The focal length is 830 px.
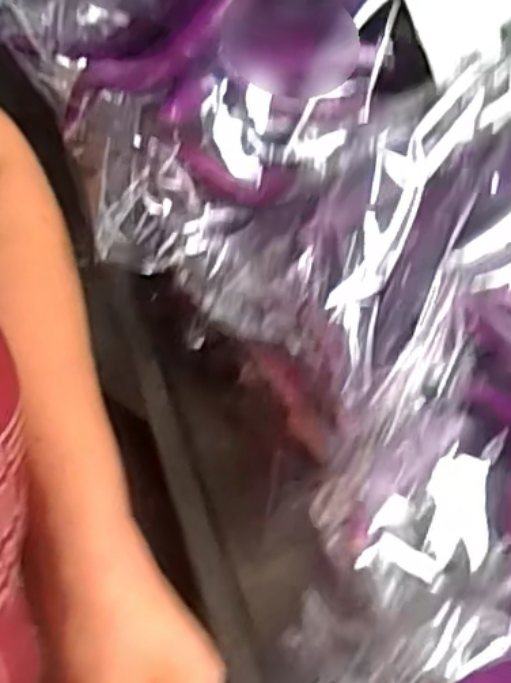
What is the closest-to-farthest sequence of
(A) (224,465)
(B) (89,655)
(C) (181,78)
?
(B) (89,655) → (C) (181,78) → (A) (224,465)

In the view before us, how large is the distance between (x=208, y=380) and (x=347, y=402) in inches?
9.91

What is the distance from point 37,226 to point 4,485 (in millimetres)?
149

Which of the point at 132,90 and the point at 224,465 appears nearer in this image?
the point at 132,90

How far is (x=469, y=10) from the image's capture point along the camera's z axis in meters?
0.421

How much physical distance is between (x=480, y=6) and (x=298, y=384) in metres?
0.217

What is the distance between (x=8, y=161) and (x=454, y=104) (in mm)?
219

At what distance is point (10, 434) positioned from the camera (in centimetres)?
31.8

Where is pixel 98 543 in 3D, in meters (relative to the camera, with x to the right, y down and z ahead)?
(-0.066, 0.084, 0.359)

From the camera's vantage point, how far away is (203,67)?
0.395 metres

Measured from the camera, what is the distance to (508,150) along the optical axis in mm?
368

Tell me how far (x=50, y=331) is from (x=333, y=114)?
0.610 ft

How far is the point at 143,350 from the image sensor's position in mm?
585

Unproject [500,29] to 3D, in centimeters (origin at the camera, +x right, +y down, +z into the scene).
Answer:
(12.8, -16.3, 42.6)

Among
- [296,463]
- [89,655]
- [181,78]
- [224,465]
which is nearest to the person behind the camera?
[89,655]

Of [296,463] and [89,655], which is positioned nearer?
[89,655]

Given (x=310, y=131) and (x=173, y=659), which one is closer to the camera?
(x=173, y=659)

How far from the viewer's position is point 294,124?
427 millimetres

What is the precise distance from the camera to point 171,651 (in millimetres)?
357

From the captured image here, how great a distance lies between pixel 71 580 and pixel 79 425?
0.070 meters

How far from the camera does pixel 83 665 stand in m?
0.341

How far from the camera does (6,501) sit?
319 mm

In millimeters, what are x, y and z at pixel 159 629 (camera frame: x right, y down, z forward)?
(-40, 118, 358)
